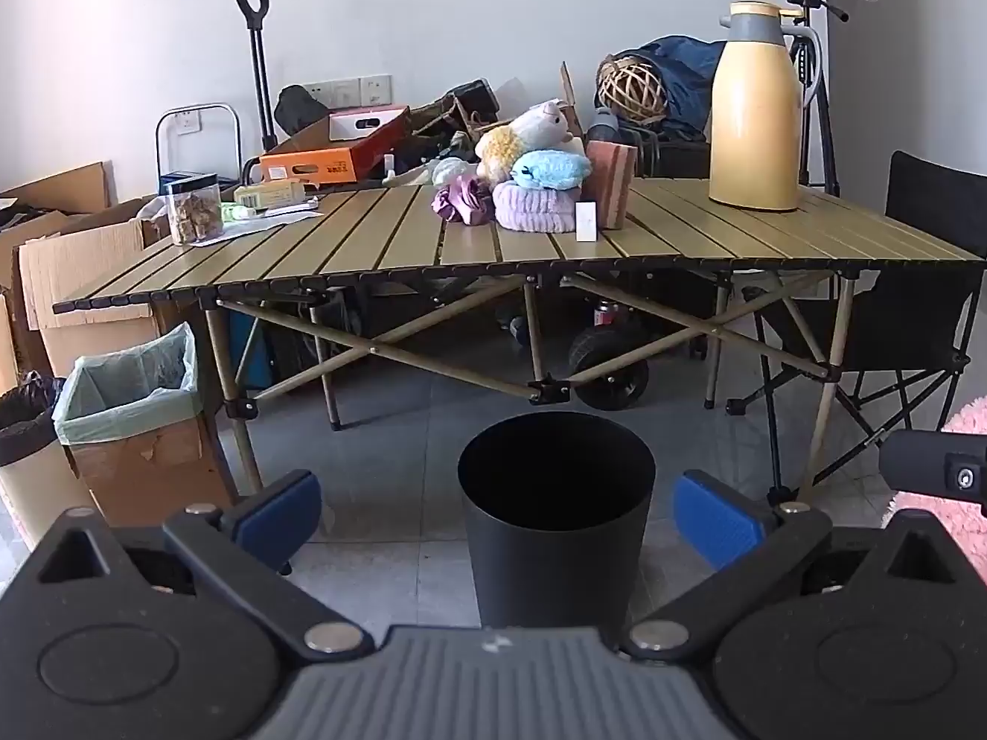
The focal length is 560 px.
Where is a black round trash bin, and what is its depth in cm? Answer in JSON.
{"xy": [557, 511], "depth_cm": 73.3}
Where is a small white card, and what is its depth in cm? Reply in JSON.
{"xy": [586, 222], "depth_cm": 58.5}
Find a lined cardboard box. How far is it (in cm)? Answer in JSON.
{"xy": [131, 415], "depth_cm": 60.2}
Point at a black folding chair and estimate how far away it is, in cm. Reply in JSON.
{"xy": [912, 303], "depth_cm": 84.3}
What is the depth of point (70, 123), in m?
1.352
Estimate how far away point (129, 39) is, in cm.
128.1
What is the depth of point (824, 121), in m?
1.175
